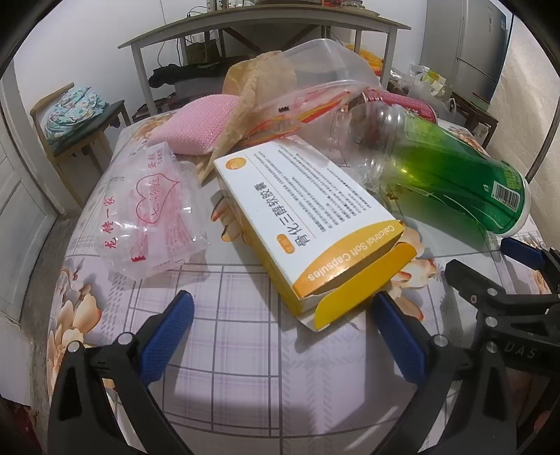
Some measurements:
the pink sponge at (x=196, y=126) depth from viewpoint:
195 mm.
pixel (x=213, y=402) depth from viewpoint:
102 mm.
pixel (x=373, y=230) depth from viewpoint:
117 mm.
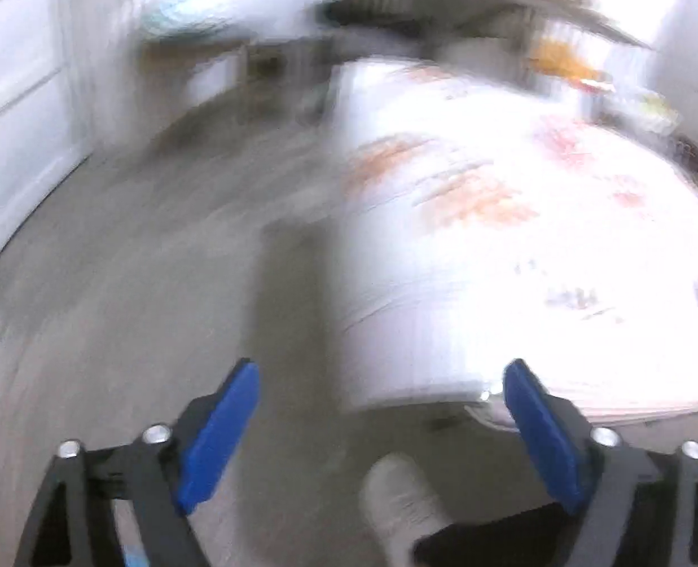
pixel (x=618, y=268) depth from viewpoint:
233 mm.
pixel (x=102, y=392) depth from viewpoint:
545 mm.
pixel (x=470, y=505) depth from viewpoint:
488 mm.
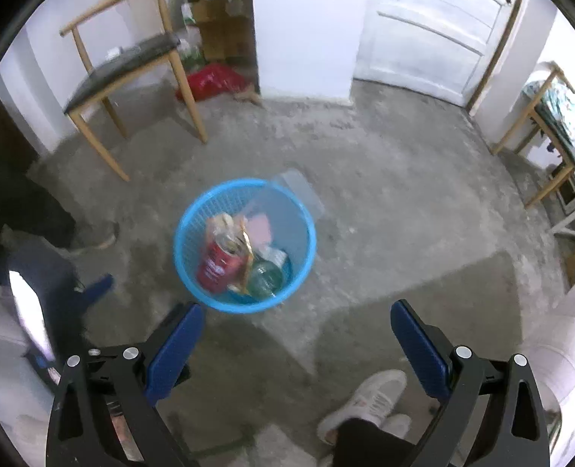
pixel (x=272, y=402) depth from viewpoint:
429 mm.
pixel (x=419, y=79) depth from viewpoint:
870 mm.
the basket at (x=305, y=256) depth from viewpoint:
375 mm.
